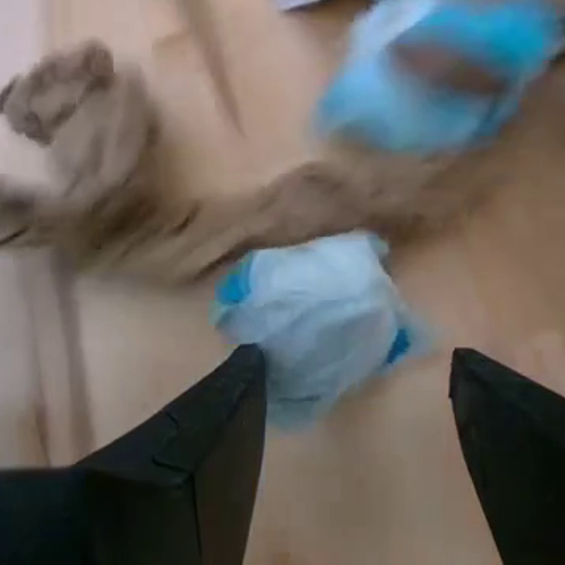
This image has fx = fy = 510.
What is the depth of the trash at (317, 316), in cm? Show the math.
Actual size ≈ 4.0 cm
Opposite edges: (279, 248), (357, 385)
Size in pixels = √((357 - 279)² + (385 - 248)²) = 158 px
Depth = focal length · actual size / size in pixels = 510 · 4.0 / 158 = 12.9 cm
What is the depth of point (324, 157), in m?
0.158
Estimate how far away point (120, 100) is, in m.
0.161
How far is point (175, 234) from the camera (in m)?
0.164
